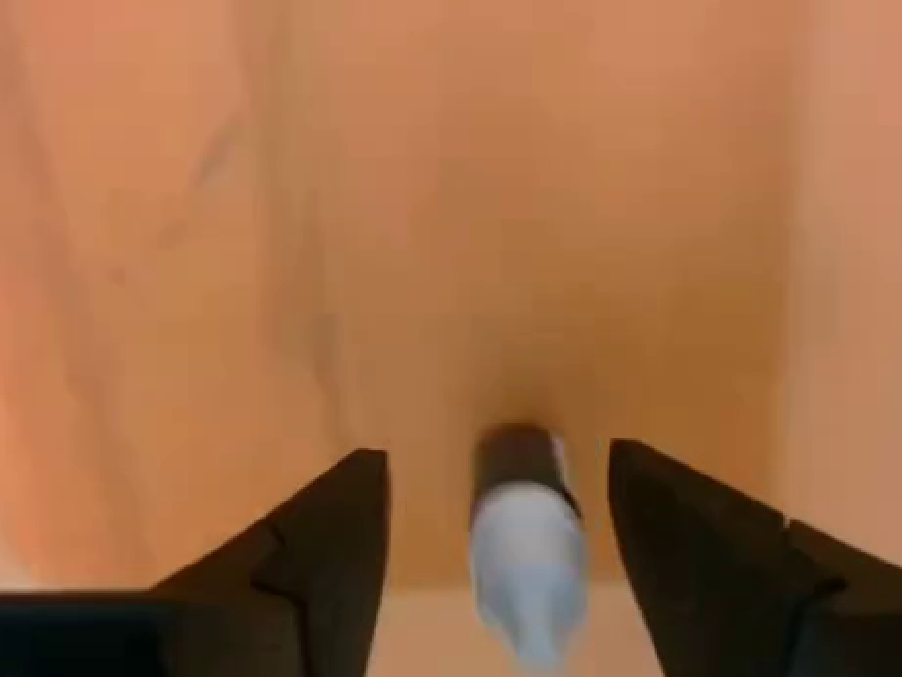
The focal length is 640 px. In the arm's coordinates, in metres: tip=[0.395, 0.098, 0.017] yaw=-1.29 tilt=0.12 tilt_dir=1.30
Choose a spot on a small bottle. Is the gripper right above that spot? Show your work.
Small bottle: pixel (527, 544)
Where the gripper would land: (502, 462)
Offset right in the image ≈ 0.005 m
Offset up in the image ≈ -0.002 m
Image right, in the arm's axes = (cos(yaw), sin(yaw)) = (cos(-1.29), sin(-1.29)) = (0.277, -0.961)
Image up, in the arm's axes = (-sin(yaw), cos(yaw)) = (0.961, 0.277)
Move = offset right × image right + offset up × image up = 0.005 × (0.277, -0.961) + (-0.002) × (0.961, 0.277) = (-0.001, -0.005) m
Goal = tip + move = (0.395, 0.098) + (-0.001, -0.005) = (0.394, 0.093) m
Distance to move = √((-0.001)² + (-0.005)²) = 0.005 m
Lined up (within 0.02 m)? 0.005 < 0.02, so yes
